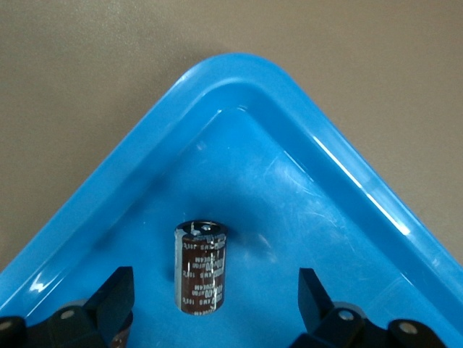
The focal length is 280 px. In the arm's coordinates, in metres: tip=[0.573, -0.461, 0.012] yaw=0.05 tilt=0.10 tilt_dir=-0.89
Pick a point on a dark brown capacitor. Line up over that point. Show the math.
Dark brown capacitor: at (201, 272)
Where the gripper would land: (216, 283)
Error right in the picture ≈ -0.007 m
Error up in the picture ≈ 0.013 m
Picture right, in the arm's axes = (cos(yaw), sin(yaw)) = (cos(0.05), sin(0.05)) = (0.999, 0.050)
Picture up, in the arm's axes = (-sin(yaw), cos(yaw)) = (-0.050, 0.999)
Move = error right · picture right + error up · picture up = -0.007 · (0.999, 0.050) + 0.013 · (-0.050, 0.999) = (-0.008, 0.013) m
Goal = tip + move = (0.573, -0.461) + (-0.008, 0.013) = (0.565, -0.448) m
Distance to move = √((-0.008)² + 0.013²) = 0.015 m
Lined up before the move (within 0.02 m)? 0.015 < 0.02, so yes
